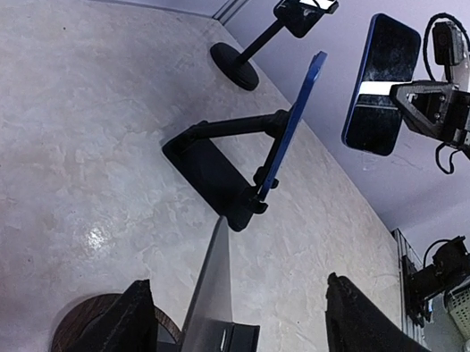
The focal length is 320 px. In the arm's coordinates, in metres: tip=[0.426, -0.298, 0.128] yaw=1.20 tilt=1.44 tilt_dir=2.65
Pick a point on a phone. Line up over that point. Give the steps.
Phone: at (373, 120)
Where the gripper would land: (105, 348)
Gap right in the picture ≈ 0.152 m
Gap up in the picture ≈ 0.210 m
Picture right, in the arm's axes = (cos(yaw), sin(yaw)) = (cos(1.20), sin(1.20)) = (0.362, 0.932)
Picture up, in the arm's axes = (-sin(yaw), cos(yaw)) = (-0.932, 0.362)
Move = gap right × picture right + gap up × picture up = 0.152 × (0.362, 0.932) + 0.210 × (-0.932, 0.362) = (-0.141, 0.218) m
New position = tip + move = (0.426, -0.298) + (-0.141, 0.218) = (0.285, -0.080) m
Length of the move = √((-0.141)² + 0.218²) = 0.260 m
Lined up to begin with (within 0.02 m)? 0.260 ≥ 0.02, so no
